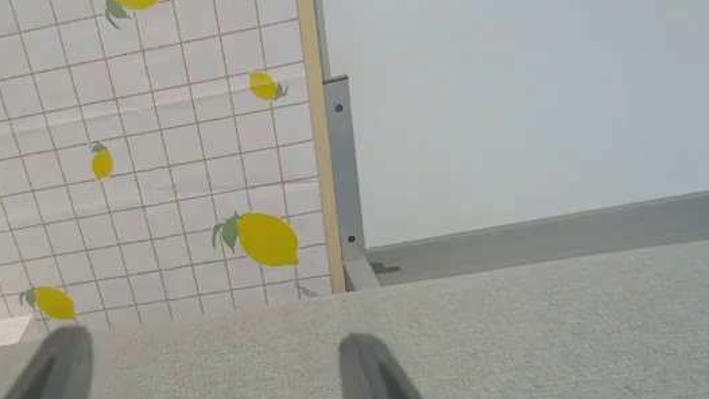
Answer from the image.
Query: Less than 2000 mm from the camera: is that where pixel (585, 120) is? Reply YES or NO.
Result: YES
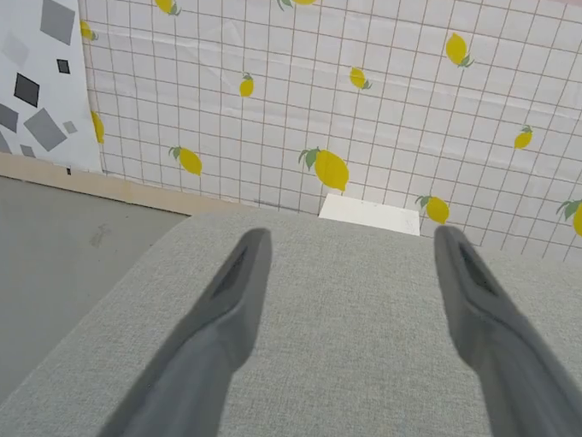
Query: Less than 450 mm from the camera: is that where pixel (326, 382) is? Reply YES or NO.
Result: YES
